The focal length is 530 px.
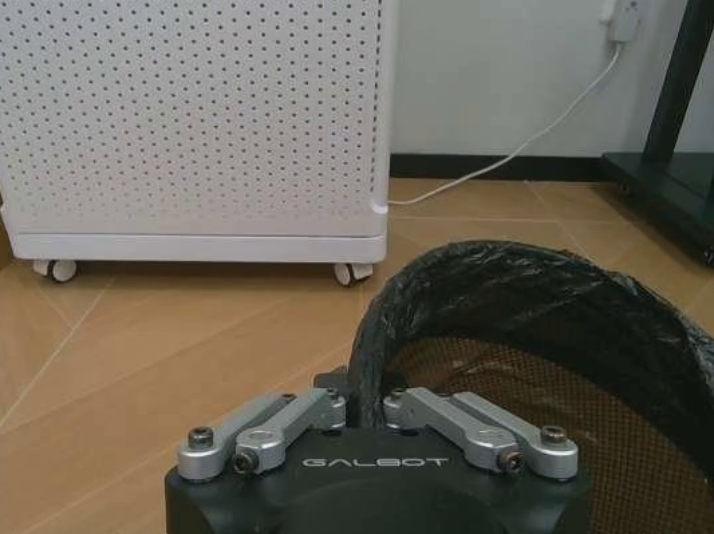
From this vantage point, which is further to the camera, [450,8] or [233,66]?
[450,8]

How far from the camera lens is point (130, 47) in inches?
24.43

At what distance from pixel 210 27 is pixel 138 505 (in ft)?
1.721

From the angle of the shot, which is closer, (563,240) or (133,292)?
(133,292)

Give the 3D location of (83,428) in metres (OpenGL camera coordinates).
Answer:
(-0.297, -0.176, -0.558)

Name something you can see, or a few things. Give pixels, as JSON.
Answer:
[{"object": "bag-lined bin", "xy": [598, 336]}, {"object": "white cable", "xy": [531, 139]}]

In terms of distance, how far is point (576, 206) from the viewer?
113.7 centimetres

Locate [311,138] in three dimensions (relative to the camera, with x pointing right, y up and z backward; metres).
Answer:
(-0.059, 0.166, -0.677)

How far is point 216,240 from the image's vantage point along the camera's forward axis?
74.6cm

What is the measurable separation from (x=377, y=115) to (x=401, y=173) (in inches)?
22.57

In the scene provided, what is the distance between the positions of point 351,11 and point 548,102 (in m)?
0.715

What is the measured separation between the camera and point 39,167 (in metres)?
0.692

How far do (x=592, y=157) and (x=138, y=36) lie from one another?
1.020 m

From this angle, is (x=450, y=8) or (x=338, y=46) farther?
(x=450, y=8)

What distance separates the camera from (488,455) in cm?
14.0

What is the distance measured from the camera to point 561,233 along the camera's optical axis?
102.2 cm

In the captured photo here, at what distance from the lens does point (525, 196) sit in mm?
1179

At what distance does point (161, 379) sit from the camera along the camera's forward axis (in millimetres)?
629
